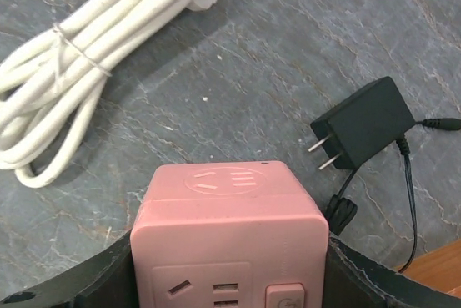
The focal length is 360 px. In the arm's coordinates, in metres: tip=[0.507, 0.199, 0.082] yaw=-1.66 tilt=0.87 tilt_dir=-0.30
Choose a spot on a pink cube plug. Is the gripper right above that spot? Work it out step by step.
Pink cube plug: pixel (226, 204)
Where the gripper would land: (231, 229)
Offset right in the image ≈ -0.010 m
Offset up in the image ≈ 0.014 m
Image right, in the arm's axes = (cos(yaw), sin(yaw)) = (cos(-1.66), sin(-1.66)) = (-0.089, -0.996)
Image up, in the arm's axes = (-sin(yaw), cos(yaw)) = (0.996, -0.089)
Move = offset right × image right + offset up × image up = -0.010 × (-0.089, -0.996) + 0.014 × (0.996, -0.089) = (0.015, 0.009) m
Goal = tip + move = (0.507, 0.199) + (0.015, 0.009) = (0.522, 0.208) m
Length of the move = √(0.015² + 0.009²) = 0.017 m
Lined up (within 0.02 m)? 0.017 < 0.02, so yes
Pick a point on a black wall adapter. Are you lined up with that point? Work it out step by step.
Black wall adapter: pixel (363, 125)
Where the gripper would land: (231, 229)
Offset right in the image ≈ 0.087 m
Offset up in the image ≈ 0.051 m
Image right, in the arm's axes = (cos(yaw), sin(yaw)) = (cos(-1.66), sin(-1.66)) = (-0.089, -0.996)
Image up, in the arm's axes = (-sin(yaw), cos(yaw)) = (0.996, -0.089)
Move = offset right × image right + offset up × image up = 0.087 × (-0.089, -0.996) + 0.051 × (0.996, -0.089) = (0.043, -0.091) m
Goal = tip + move = (0.507, 0.199) + (0.043, -0.091) = (0.550, 0.108) m
Length of the move = √(0.043² + (-0.091)²) = 0.101 m
Lined up (within 0.02 m)? 0.101 ≥ 0.02, so no
